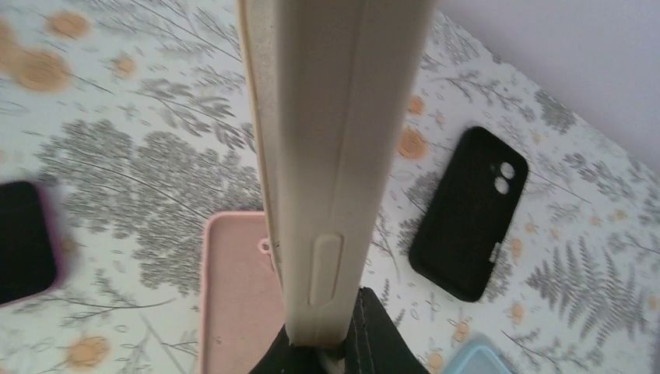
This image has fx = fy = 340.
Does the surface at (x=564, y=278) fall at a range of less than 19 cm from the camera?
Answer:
no
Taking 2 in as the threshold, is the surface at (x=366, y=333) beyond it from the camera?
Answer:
yes
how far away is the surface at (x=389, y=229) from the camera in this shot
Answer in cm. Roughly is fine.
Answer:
approx. 28 cm
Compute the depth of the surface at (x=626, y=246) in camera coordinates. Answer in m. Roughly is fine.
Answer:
approx. 0.36 m
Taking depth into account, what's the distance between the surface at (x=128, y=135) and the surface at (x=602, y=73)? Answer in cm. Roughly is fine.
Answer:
approx. 42 cm
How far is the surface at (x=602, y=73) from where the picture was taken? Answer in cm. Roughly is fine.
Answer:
approx. 32 cm
